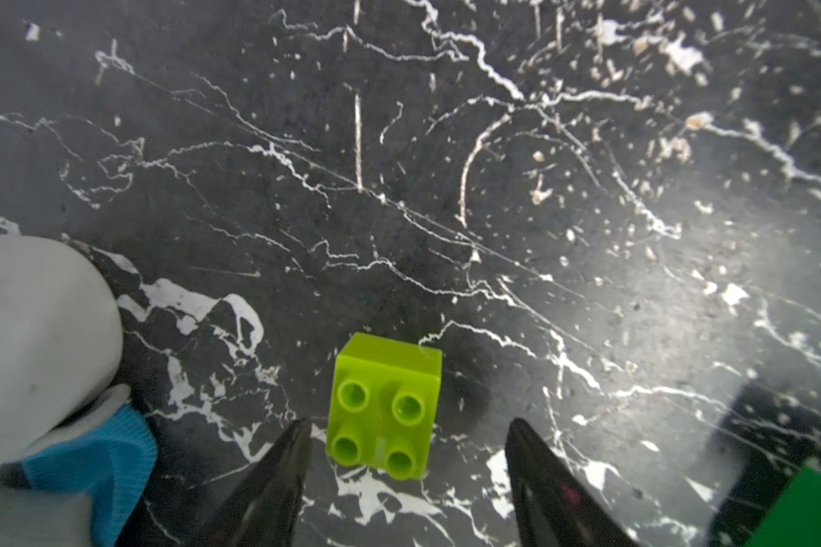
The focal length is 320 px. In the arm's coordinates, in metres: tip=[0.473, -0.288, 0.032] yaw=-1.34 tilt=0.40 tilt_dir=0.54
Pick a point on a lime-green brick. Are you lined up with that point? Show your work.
Lime-green brick: at (384, 408)
Going straight down, the gripper lands at: (411, 438)
Offset right in the picture ~ -0.008 m
Offset up in the picture ~ 0.011 m
Picture right, in the arm's axes = (cos(yaw), sin(yaw)) = (cos(-1.34), sin(-1.34)) = (0.229, -0.973)
Picture up, in the arm's axes = (-sin(yaw), cos(yaw)) = (0.973, 0.229)
Move = offset right * picture right + offset up * picture up = -0.008 * (0.229, -0.973) + 0.011 * (0.973, 0.229) = (0.009, 0.010) m
New position = tip + move = (0.473, -0.288) + (0.009, 0.010) = (0.482, -0.278) m
Length of the move = sqrt(0.009**2 + 0.010**2) = 0.013 m
Lined up (within 0.02 m)? 0.013 < 0.02, so yes
